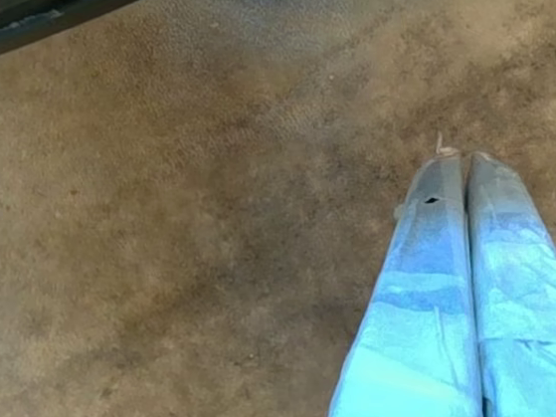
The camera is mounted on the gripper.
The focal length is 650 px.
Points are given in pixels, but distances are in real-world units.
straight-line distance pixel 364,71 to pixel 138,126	186 millimetres
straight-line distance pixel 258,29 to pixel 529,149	232 millimetres
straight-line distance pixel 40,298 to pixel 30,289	11 millimetres
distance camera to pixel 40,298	588 millimetres
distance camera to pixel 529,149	481 millimetres
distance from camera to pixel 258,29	507 millimetres
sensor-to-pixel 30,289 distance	588 millimetres
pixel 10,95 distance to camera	557 millimetres
